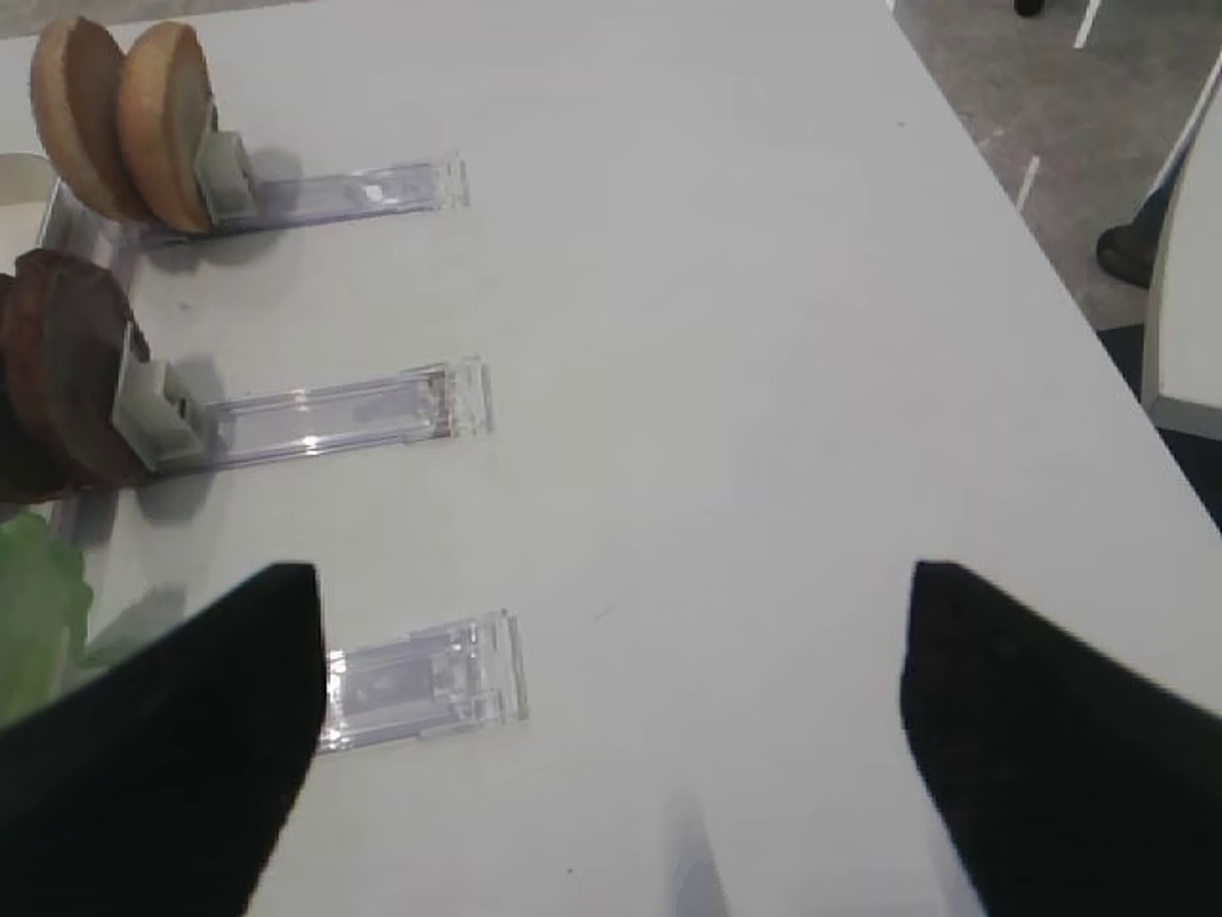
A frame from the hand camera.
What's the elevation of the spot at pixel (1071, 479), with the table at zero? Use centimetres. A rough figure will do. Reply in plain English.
It's 0 centimetres up.

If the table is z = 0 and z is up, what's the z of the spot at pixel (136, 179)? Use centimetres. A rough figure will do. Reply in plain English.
Its height is 5 centimetres.

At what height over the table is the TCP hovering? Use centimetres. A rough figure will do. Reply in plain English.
I'd estimate 20 centimetres.

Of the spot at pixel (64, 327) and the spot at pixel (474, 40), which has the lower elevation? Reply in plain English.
The spot at pixel (474, 40) is lower.

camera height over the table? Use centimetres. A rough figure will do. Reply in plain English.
It's 32 centimetres up.

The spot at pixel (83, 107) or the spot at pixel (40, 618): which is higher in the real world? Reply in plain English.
It's the spot at pixel (83, 107).

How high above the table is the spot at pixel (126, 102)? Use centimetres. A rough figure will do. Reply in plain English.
Its height is 8 centimetres.

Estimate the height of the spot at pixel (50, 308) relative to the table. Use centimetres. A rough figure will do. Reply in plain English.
It's 9 centimetres up.

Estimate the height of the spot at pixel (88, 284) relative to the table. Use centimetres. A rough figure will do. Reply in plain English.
It's 7 centimetres up.

